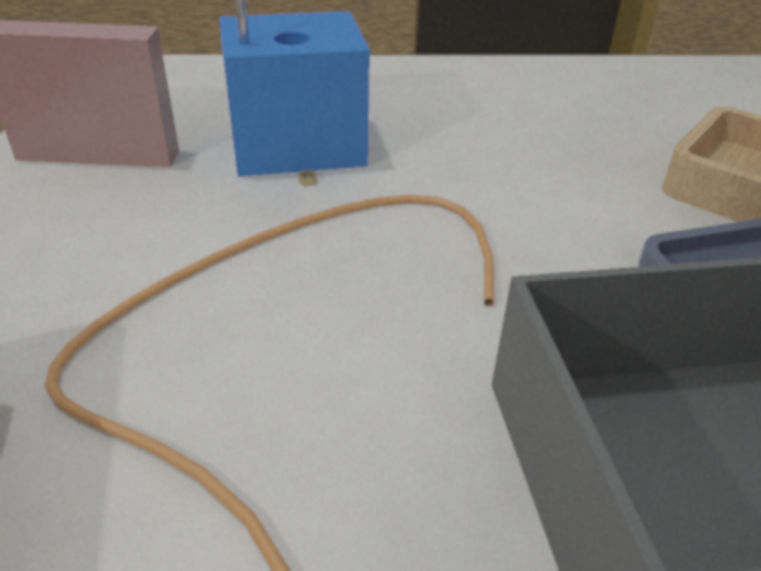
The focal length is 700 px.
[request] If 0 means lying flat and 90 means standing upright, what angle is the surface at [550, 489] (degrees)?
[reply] About 90 degrees.
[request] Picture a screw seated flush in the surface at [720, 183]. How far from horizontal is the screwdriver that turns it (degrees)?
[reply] About 0 degrees.
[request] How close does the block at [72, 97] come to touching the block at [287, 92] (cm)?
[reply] About 3.3 cm.
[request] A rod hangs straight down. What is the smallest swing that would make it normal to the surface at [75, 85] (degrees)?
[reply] About 90 degrees.
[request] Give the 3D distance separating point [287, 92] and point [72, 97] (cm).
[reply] About 12.0 cm.
